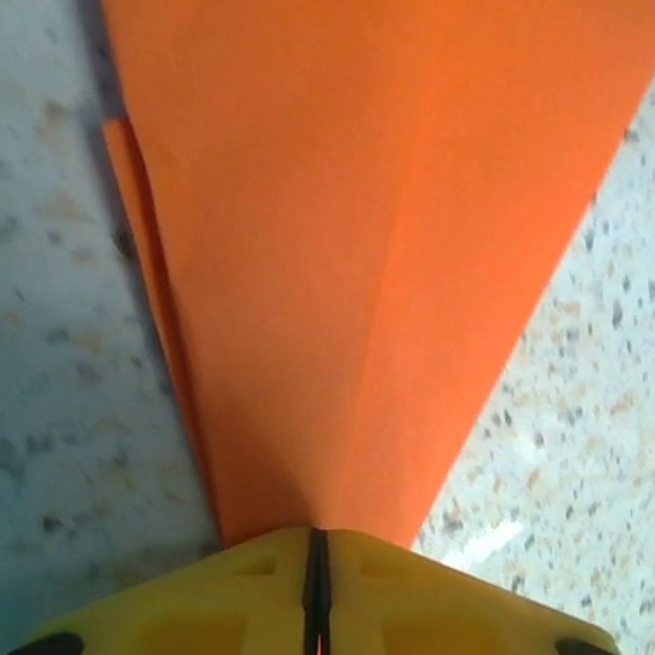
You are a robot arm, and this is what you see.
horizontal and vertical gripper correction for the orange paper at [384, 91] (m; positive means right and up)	0.01, 0.06
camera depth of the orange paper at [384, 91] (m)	0.09
